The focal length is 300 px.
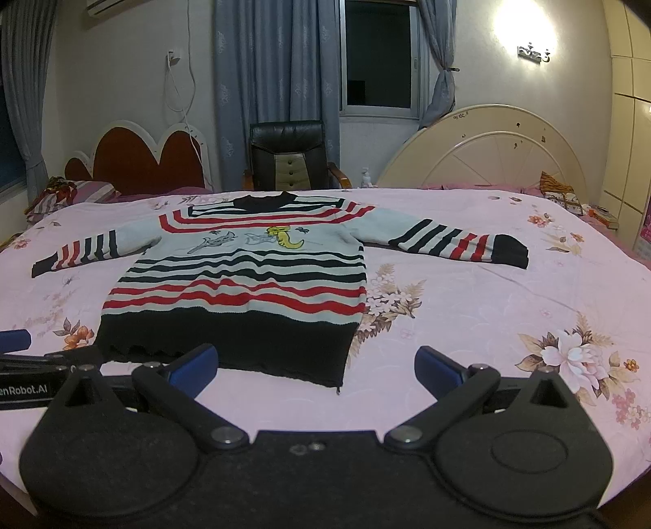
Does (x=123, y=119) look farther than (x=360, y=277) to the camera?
Yes

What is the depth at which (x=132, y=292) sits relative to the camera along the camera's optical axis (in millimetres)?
433

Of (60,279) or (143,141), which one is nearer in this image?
(60,279)

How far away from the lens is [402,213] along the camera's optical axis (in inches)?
26.08

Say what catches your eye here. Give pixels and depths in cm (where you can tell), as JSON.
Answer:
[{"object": "red headboard", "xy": [138, 156], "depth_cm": 177.9}, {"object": "cream headboard", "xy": [480, 150], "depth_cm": 175.7}, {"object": "wall lamp", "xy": [530, 51]}, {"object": "black leather chair", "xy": [291, 156], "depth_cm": 164.2}]

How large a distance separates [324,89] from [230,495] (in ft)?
6.313

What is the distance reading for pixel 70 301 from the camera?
40.9cm

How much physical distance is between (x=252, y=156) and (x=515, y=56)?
200.1 centimetres

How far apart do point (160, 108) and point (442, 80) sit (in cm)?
189.7

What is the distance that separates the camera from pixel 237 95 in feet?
5.192

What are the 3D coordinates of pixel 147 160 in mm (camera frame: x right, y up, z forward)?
(-1230, 840, 1798)

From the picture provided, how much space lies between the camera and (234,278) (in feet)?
1.485

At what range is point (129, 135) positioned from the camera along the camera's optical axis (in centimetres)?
170.4

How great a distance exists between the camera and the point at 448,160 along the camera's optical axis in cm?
181.9

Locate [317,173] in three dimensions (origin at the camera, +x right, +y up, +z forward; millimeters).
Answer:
(-10, 612, 1712)

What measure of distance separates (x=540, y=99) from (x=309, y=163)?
72.84 inches

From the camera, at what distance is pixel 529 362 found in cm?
29.6

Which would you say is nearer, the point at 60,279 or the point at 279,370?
the point at 279,370
